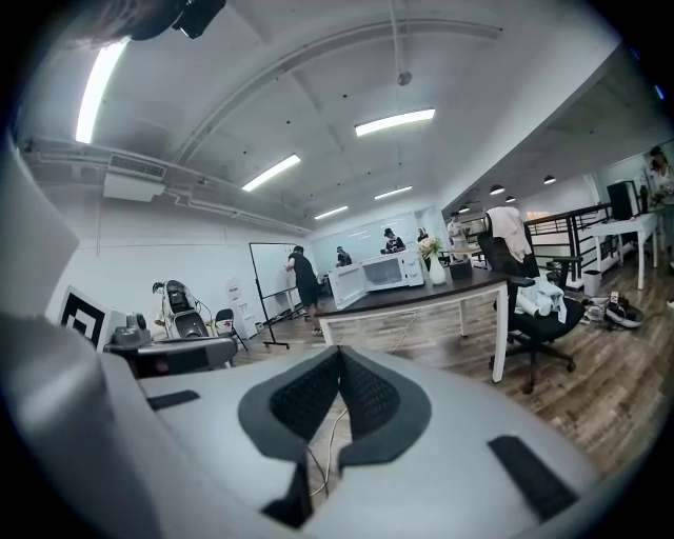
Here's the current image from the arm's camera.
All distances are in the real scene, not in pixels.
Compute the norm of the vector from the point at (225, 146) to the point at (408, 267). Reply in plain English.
12.1 feet or so.

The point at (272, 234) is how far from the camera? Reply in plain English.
Roughly 15.8 feet from the viewpoint.

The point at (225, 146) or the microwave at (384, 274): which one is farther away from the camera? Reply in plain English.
The point at (225, 146) is farther.

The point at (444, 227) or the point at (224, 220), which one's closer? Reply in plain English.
the point at (224, 220)

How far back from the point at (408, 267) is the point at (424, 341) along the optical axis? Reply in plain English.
The gap is 1.8 feet.

